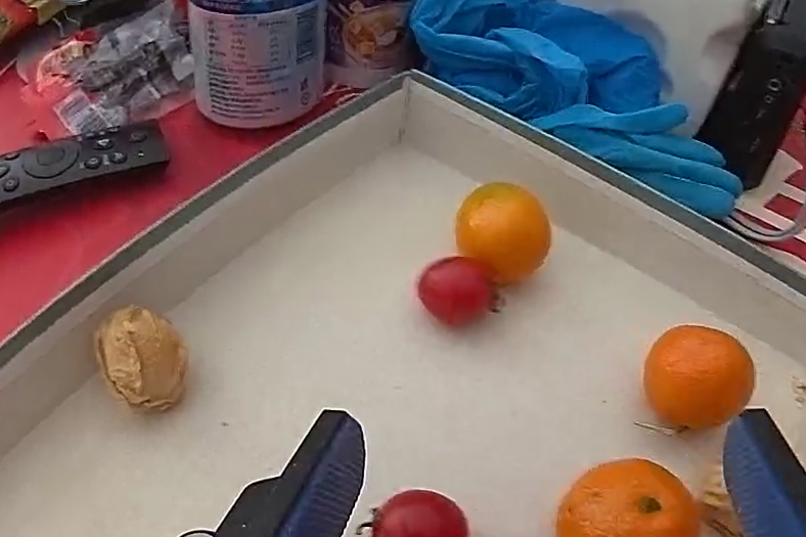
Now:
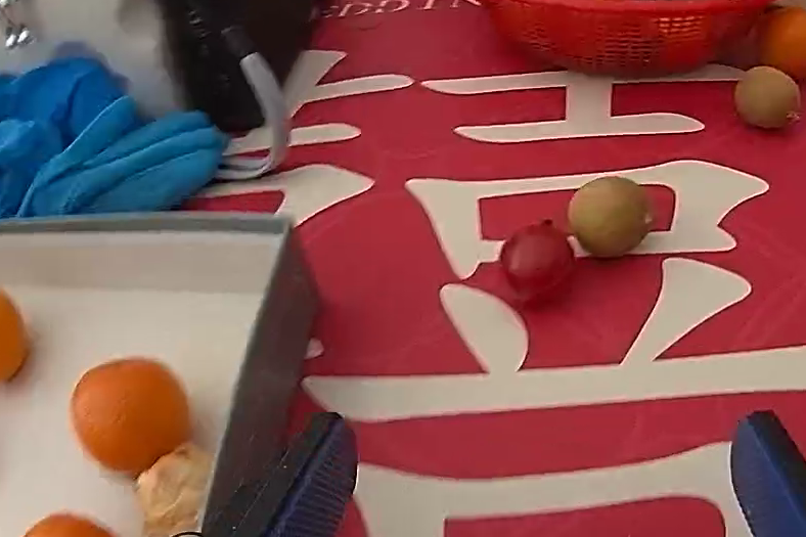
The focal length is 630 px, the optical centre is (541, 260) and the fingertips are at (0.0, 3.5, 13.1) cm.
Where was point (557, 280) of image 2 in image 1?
out of view
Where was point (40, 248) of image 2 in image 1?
[573, 180]
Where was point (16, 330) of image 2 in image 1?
[545, 245]
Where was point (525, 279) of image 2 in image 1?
out of view
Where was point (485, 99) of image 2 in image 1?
out of view
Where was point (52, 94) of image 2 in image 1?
[597, 46]
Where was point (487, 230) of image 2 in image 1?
out of view
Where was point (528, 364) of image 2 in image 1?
out of view
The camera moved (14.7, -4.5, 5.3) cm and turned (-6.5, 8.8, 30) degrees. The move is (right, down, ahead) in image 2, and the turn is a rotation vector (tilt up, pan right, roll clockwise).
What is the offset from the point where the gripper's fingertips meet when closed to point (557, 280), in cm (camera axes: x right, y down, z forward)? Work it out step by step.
In image 1: out of view, so can't triangulate
Depth ≈ 18.5 cm
Right of the camera = (x - centre x) * depth / focal length = (557 - 541) * 18.5 / 630 = 0.5 cm
Down from the camera = (y - centre y) * depth / focal length = (280 - 260) * 18.5 / 630 = 0.6 cm
Offset = (right, down, depth) - fingertips = (0.5, 0.6, 18.5) - (0.0, 3.5, 13.1) = (0.5, -2.9, 5.4) cm
Between the fingers? no
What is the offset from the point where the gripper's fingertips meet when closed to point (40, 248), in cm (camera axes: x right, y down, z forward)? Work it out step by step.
In image 1: (573, 180)
Lens distortion: too large to triangulate
Depth ≈ 18.4 cm
Right of the camera ≈ -19.1 cm
Down from the camera ≈ -0.5 cm
Offset = (right, down, depth) - fingertips = (-19.1, -0.5, 18.4) - (0.0, 3.5, 13.1) = (-19.1, -4.0, 5.3) cm
Between the fingers? no
